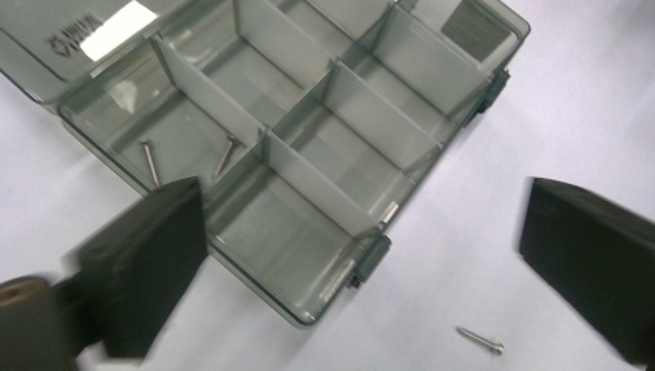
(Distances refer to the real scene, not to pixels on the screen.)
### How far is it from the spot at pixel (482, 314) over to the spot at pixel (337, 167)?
114 mm

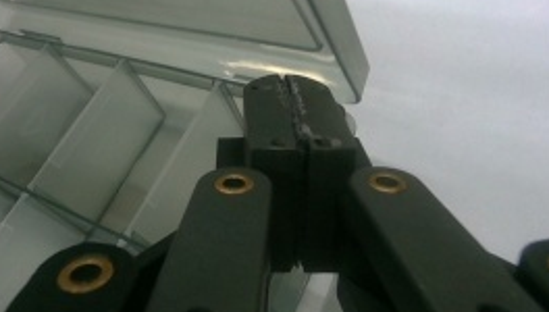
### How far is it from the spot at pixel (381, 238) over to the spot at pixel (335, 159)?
22 mm

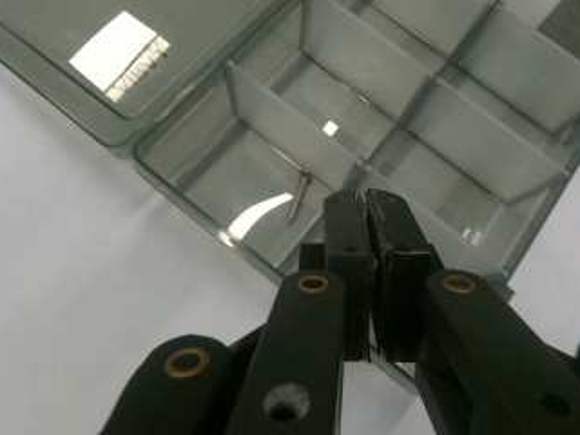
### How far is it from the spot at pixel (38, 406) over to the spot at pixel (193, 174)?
107 mm

